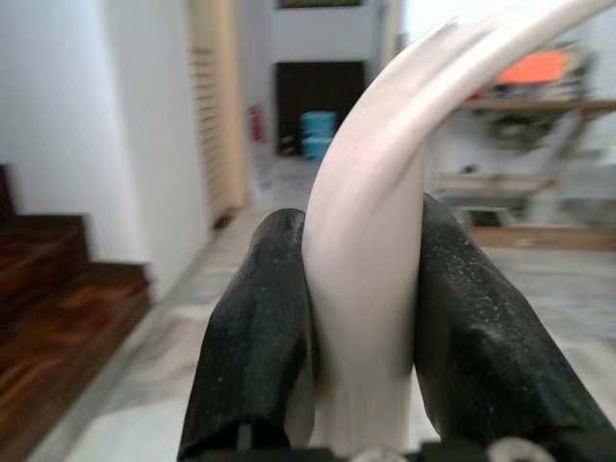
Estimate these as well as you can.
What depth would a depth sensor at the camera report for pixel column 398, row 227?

0.060 m.

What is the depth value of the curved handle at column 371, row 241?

0.060 m.

